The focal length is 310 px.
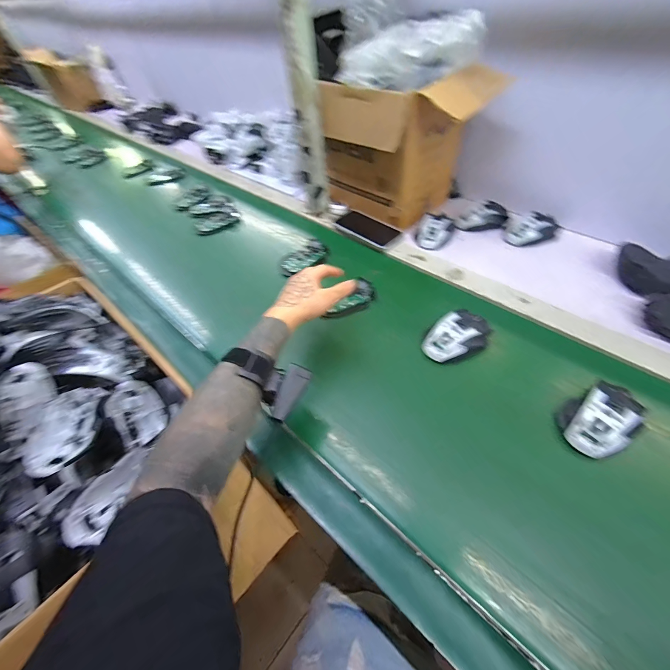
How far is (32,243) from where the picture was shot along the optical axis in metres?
1.025

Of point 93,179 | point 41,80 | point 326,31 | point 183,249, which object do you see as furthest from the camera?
point 41,80

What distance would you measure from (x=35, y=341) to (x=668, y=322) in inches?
38.07

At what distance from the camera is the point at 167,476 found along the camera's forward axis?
9.94 inches

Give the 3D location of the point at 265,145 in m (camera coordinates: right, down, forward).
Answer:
(-0.210, -0.577, 0.937)

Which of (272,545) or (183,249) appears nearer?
(272,545)

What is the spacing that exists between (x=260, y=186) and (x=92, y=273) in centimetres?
47.8

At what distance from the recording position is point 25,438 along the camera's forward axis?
391 millimetres

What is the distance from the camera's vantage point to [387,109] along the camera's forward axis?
542 mm

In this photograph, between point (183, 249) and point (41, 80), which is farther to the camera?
point (41, 80)

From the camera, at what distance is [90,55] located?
1.543 metres

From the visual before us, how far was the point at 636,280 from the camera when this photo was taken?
542mm

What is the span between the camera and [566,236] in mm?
650

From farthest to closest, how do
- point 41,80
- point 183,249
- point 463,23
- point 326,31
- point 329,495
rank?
point 41,80 > point 183,249 > point 326,31 > point 463,23 > point 329,495

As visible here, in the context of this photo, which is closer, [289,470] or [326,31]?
[289,470]

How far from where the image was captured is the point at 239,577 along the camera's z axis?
14.80 inches

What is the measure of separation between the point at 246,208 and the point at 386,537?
786 mm

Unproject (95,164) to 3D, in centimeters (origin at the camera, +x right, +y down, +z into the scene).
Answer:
(-85.8, -61.0, 110.0)

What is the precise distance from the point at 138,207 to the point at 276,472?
888mm

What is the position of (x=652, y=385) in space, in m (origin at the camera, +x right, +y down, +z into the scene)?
(0.456, 0.072, 0.441)

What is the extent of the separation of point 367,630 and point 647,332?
0.606 meters

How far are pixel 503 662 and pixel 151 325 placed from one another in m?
0.646

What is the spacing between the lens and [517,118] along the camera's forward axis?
2.237 feet
